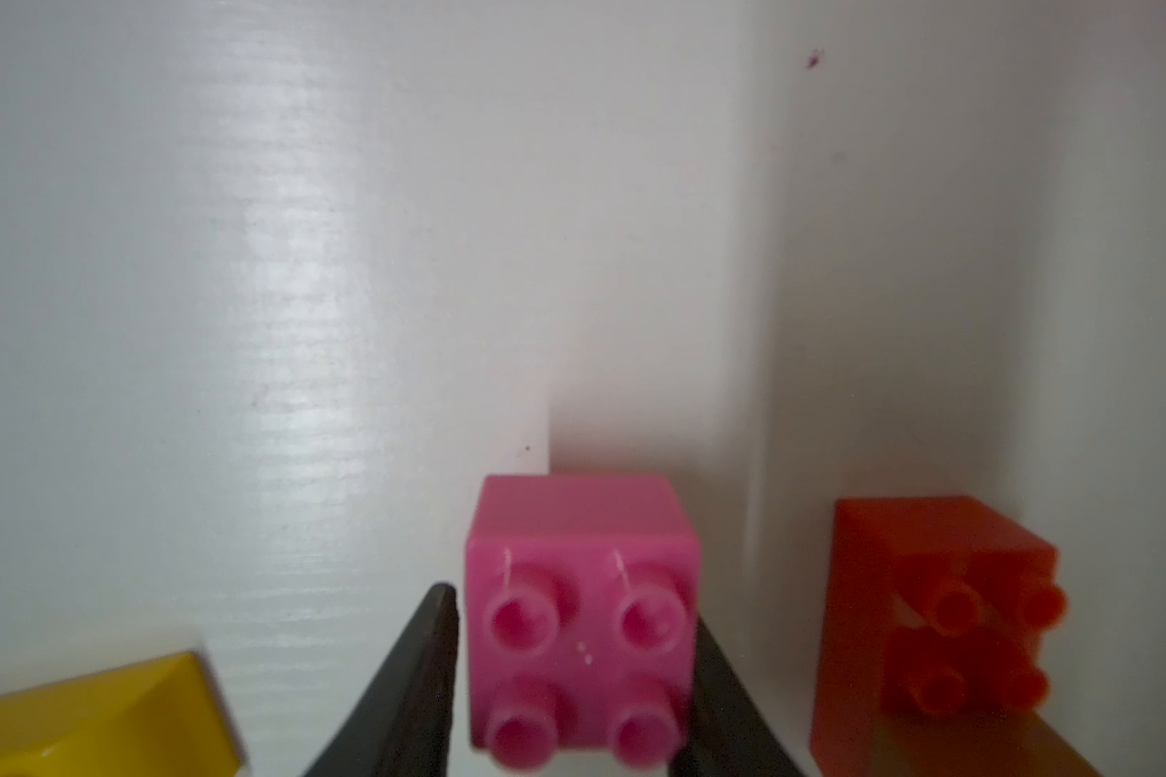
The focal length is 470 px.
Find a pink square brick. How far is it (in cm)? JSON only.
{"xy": [580, 547], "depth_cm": 6.5}
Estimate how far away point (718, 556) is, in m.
0.10
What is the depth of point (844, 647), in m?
0.10
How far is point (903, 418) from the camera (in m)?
0.10
